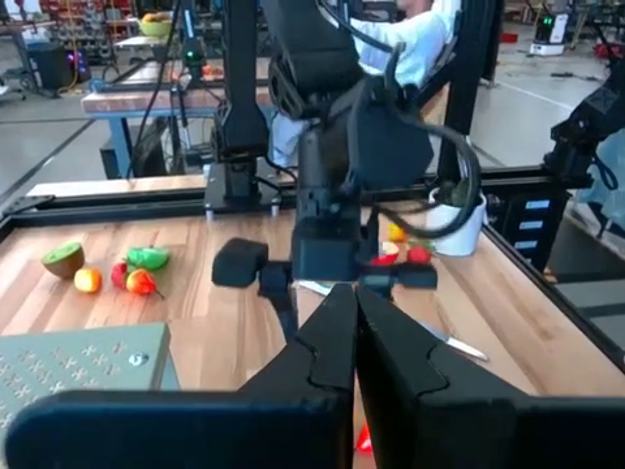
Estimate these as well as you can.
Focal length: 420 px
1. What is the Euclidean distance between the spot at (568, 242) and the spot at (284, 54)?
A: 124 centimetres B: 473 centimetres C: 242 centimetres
C
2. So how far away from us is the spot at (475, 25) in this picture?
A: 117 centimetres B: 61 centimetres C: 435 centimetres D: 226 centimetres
B
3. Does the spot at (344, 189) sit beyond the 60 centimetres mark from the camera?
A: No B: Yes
A
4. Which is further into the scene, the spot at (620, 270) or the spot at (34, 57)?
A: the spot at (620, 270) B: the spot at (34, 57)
B
